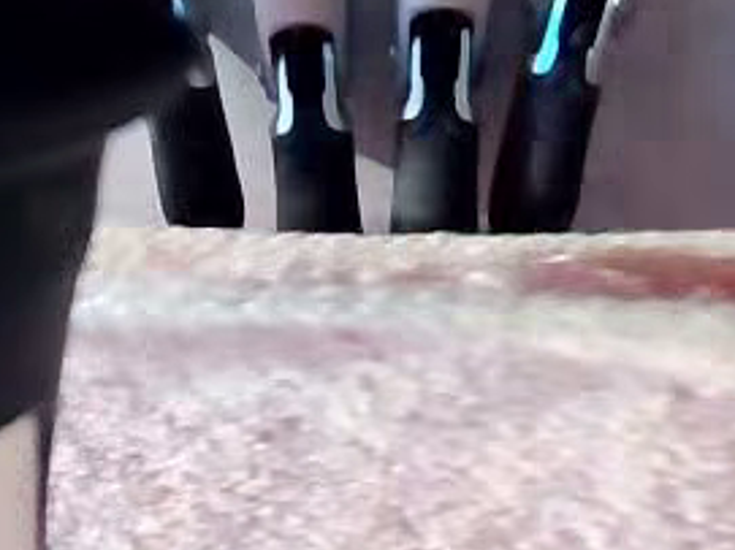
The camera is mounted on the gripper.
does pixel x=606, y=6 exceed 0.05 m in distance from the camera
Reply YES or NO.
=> YES
